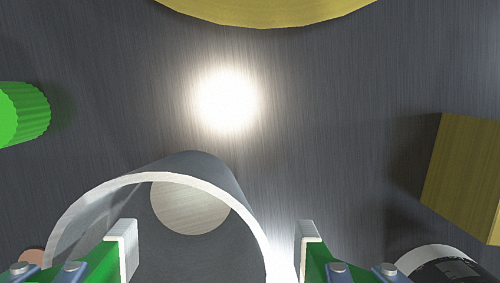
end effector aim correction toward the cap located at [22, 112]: left: 0.095 m / up: 0.049 m
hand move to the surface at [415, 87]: right: 0.110 m / up: 0.060 m / forward: 0.066 m
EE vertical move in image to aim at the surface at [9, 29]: up
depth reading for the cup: 0.193 m
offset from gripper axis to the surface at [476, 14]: right: 0.141 m / up: 0.100 m
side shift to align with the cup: left: 0.031 m
